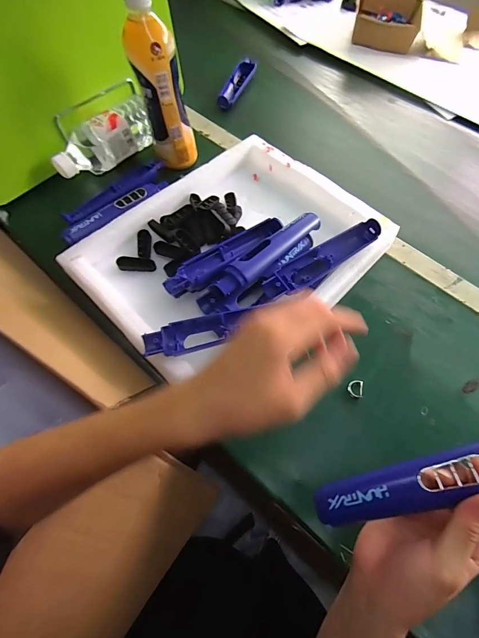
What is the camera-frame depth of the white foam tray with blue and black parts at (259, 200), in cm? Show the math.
Opposite edges: (127, 340), (357, 197)
Physical span parallel to the image plane: about 36.1 cm
Span in pixels = sqrt((357 - 127)^2 + (340 - 197)^2) = 271 px
Focal length: about 320 px
Distance = focal length * physical span / span in pixels = 320 * 36.1 / 271 = 42.6 cm
